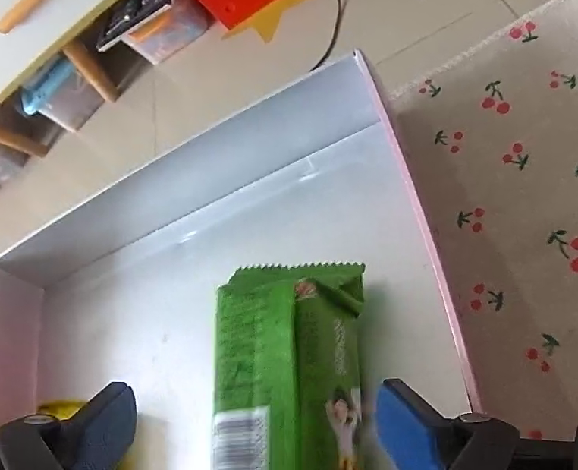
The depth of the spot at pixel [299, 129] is 10.3 in.
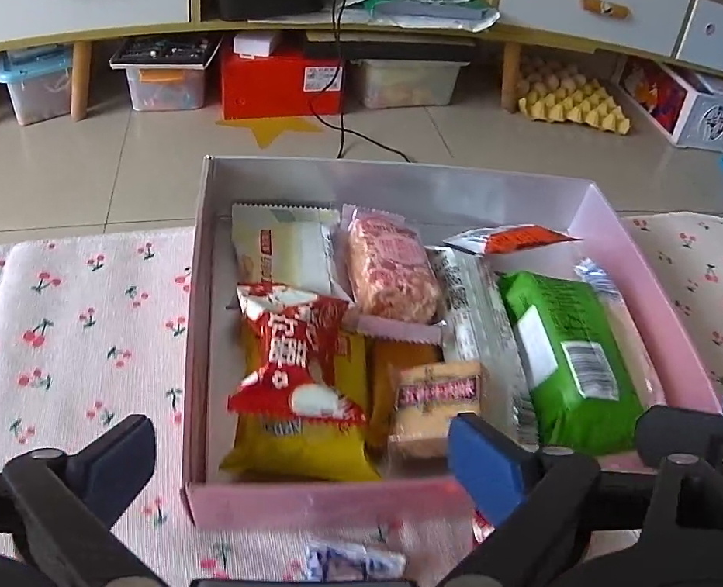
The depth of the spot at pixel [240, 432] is 8.8 in.
